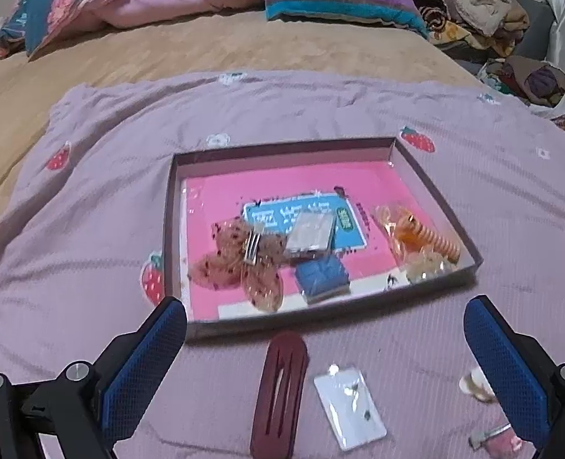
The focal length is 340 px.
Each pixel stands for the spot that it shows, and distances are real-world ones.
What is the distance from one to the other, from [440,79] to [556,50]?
137.7 cm

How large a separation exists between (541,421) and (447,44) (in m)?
1.839

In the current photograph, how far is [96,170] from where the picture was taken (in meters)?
0.415

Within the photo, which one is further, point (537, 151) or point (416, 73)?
point (416, 73)

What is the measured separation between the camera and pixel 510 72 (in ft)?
4.215

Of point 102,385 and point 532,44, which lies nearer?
point 102,385

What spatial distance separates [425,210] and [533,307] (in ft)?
0.594

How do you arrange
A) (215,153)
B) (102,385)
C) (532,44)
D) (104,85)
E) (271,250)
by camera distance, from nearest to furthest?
1. (102,385)
2. (271,250)
3. (215,153)
4. (104,85)
5. (532,44)

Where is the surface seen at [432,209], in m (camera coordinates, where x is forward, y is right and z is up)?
(0.388, 0.181, 0.023)

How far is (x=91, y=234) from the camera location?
0.344 meters

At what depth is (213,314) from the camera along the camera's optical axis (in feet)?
0.996

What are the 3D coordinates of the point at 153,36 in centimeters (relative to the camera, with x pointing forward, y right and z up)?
(90.1, -42.5, 59.1)

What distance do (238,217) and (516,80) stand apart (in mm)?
1602

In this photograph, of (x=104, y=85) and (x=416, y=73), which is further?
(x=416, y=73)

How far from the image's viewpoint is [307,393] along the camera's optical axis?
0.254 metres

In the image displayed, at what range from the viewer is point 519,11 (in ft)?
4.113

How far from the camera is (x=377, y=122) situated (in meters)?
0.541

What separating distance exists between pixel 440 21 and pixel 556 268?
1.538 metres

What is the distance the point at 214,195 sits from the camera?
0.409 m

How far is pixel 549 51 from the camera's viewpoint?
4.283 ft

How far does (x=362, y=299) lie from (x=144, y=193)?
280 millimetres

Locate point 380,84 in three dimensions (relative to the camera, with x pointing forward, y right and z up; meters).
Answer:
(0.653, 0.201, 0.304)

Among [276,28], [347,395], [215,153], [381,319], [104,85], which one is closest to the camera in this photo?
[347,395]
